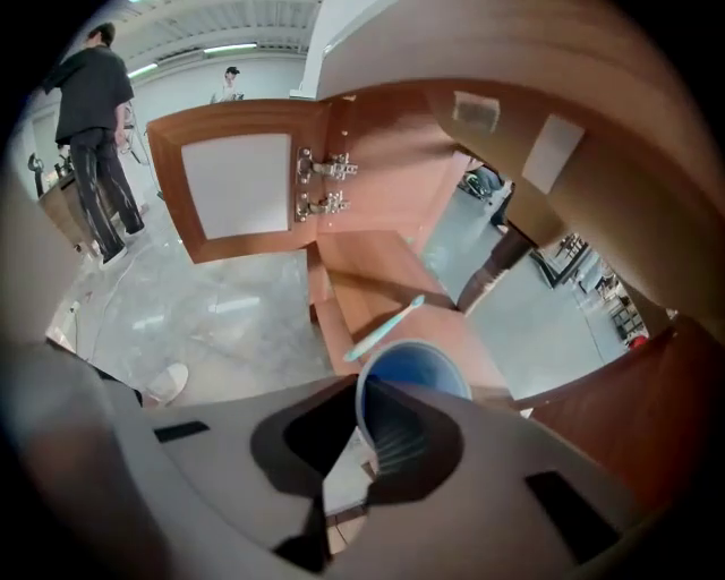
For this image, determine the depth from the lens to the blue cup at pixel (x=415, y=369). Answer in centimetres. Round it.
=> 12 centimetres.
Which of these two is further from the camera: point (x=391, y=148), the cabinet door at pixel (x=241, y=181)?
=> Point (x=391, y=148).
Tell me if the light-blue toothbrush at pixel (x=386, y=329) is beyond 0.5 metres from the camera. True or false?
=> False.
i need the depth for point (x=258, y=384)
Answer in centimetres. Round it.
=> 50 centimetres.
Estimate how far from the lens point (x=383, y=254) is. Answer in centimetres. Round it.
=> 37 centimetres.
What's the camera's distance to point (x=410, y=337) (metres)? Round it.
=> 0.26 metres.
